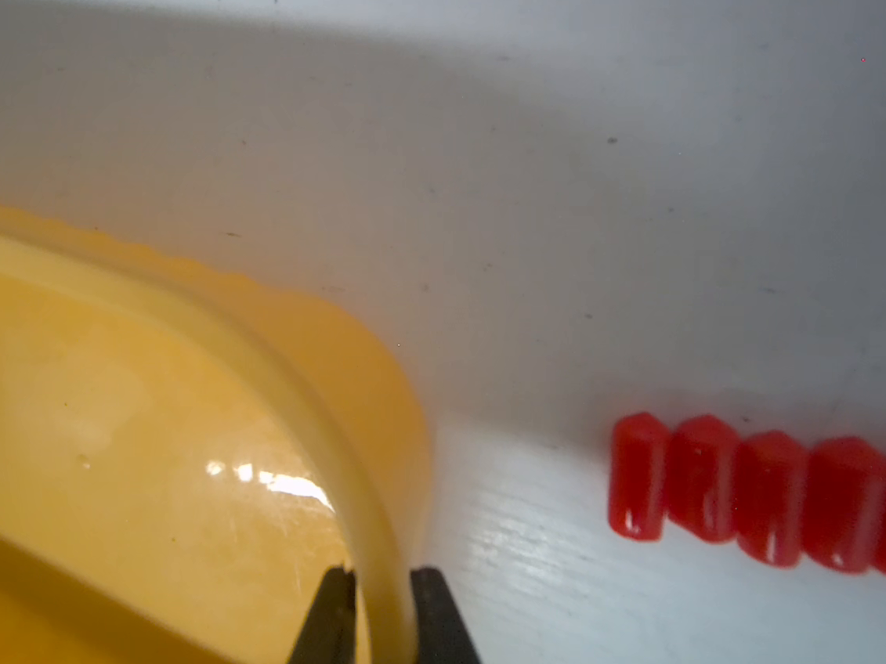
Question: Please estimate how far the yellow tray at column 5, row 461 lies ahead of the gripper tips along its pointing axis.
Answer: 7.8 cm

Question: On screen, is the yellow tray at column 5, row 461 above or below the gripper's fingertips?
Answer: above

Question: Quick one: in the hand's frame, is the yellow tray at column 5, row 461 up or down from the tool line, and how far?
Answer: 4.3 cm down

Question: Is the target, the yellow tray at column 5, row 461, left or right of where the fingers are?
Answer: left

